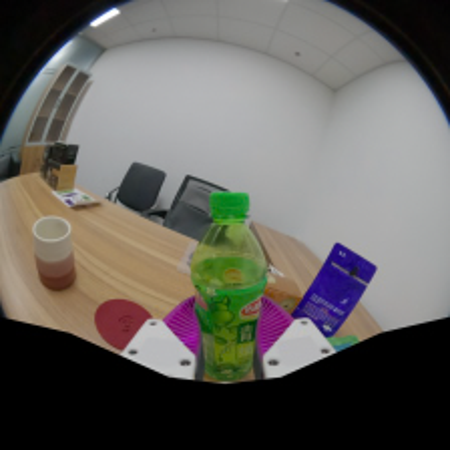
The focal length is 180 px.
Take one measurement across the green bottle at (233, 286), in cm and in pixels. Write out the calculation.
True size ≈ 4.1 cm
Edge pixels: (193, 286), (264, 286)
Size in the image = 264 - 193 = 71 px
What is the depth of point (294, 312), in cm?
32.4
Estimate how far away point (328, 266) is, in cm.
30.6
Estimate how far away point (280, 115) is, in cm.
137.5
